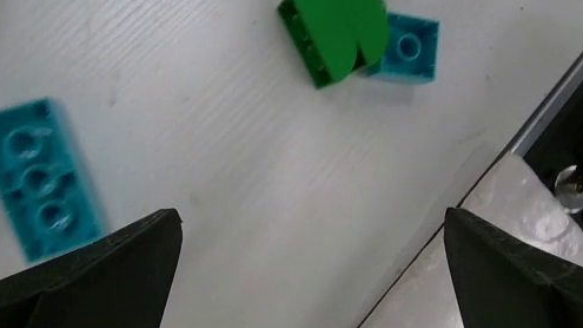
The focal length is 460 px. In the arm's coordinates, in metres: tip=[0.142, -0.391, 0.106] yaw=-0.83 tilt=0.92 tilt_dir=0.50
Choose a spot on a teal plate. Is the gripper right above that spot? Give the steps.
Teal plate: pixel (35, 179)
Going straight down, the gripper lands at: (263, 198)
Error right in the image ≈ -0.100 m
Error up in the image ≈ 0.013 m
Image right, in the arm's axes = (cos(yaw), sin(yaw)) = (cos(-0.83), sin(-0.83)) = (0.675, -0.738)
Image up, in the arm's axes = (-sin(yaw), cos(yaw)) = (0.738, 0.675)
Move = error right × image right + error up × image up = -0.100 × (0.675, -0.738) + 0.013 × (0.738, 0.675) = (-0.058, 0.083) m
Goal = tip + move = (0.142, -0.391) + (-0.058, 0.083) = (0.084, -0.308) m
Distance to move = √((-0.058)² + 0.083²) = 0.101 m
Lined up (within 0.02 m)? 0.101 ≥ 0.02, so no
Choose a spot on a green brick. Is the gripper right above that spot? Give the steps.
Green brick: pixel (336, 20)
Going straight down, the gripper lands at: (263, 198)
Error right in the image ≈ 0.029 m
Error up in the image ≈ 0.083 m
Image right, in the arm's axes = (cos(yaw), sin(yaw)) = (cos(-0.83), sin(-0.83)) = (0.675, -0.738)
Image up, in the arm's axes = (-sin(yaw), cos(yaw)) = (0.738, 0.675)
Move = error right × image right + error up × image up = 0.029 × (0.675, -0.738) + 0.083 × (0.738, 0.675) = (0.081, 0.035) m
Goal = tip + move = (0.142, -0.391) + (0.081, 0.035) = (0.223, -0.356) m
Distance to move = √(0.081² + 0.035²) = 0.088 m
Lined up (within 0.02 m)? 0.088 ≥ 0.02, so no
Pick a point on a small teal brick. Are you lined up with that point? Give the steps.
Small teal brick: pixel (409, 47)
Going straight down, the gripper lands at: (263, 198)
Error right in the image ≈ 0.074 m
Error up in the image ≈ 0.078 m
Image right, in the arm's axes = (cos(yaw), sin(yaw)) = (cos(-0.83), sin(-0.83)) = (0.675, -0.738)
Image up, in the arm's axes = (-sin(yaw), cos(yaw)) = (0.738, 0.675)
Move = error right × image right + error up × image up = 0.074 × (0.675, -0.738) + 0.078 × (0.738, 0.675) = (0.108, -0.002) m
Goal = tip + move = (0.142, -0.391) + (0.108, -0.002) = (0.250, -0.393) m
Distance to move = √(0.108² + (-0.002)²) = 0.108 m
Lined up (within 0.02 m)? 0.108 ≥ 0.02, so no
